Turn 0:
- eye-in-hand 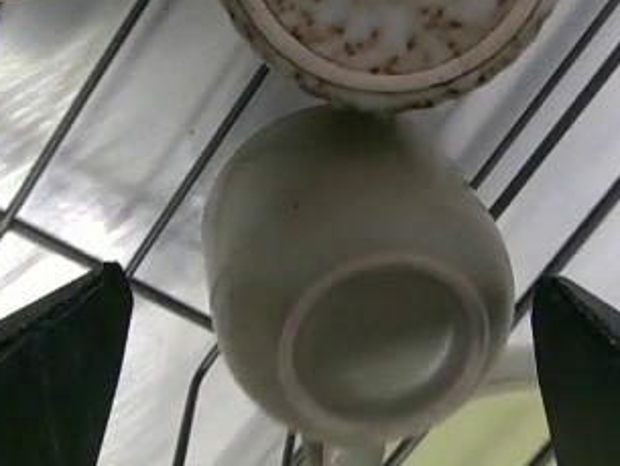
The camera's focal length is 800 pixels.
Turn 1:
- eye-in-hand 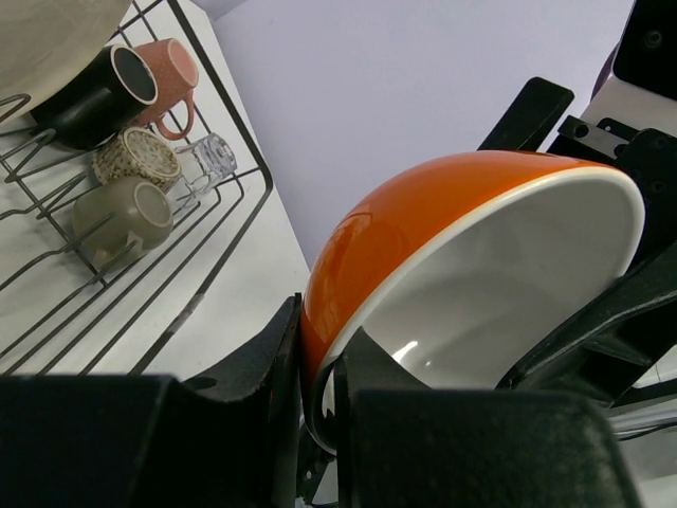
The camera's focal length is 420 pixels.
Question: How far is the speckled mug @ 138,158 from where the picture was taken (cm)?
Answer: 36.4 cm.

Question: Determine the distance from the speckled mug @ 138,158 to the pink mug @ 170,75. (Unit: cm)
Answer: 8.6 cm.

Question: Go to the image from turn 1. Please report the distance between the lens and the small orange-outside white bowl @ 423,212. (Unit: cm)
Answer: 9.2 cm.

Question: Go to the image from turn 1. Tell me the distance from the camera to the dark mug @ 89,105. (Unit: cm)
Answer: 31.6 cm.

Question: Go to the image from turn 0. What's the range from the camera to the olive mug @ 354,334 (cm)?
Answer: 14.9 cm.

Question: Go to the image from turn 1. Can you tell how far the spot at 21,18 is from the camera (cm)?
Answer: 21.6 cm.

